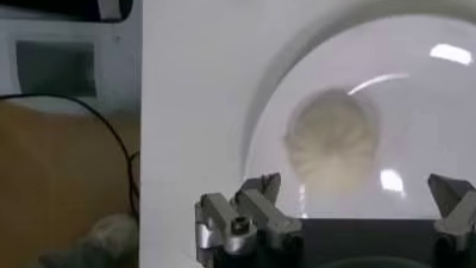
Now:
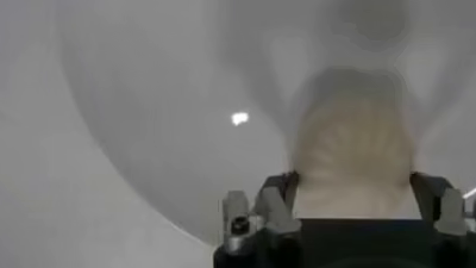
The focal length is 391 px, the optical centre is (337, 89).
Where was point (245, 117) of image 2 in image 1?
hidden
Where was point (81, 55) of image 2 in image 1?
hidden
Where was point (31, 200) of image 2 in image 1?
out of view
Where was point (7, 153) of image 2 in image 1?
out of view
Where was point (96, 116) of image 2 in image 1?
hidden
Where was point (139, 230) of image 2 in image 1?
out of view
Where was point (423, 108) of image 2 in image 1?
hidden
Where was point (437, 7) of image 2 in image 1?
out of view
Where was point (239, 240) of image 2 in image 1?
on the gripper
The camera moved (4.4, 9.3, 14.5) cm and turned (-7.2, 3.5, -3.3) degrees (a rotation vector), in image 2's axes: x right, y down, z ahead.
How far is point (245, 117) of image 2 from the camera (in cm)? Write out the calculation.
Same point in image 1: hidden, so can't triangulate
Depth by eye ≈ 25.1 cm
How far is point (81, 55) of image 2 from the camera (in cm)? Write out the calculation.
Same point in image 1: hidden, so can't triangulate
Depth by eye ≈ 22.2 cm
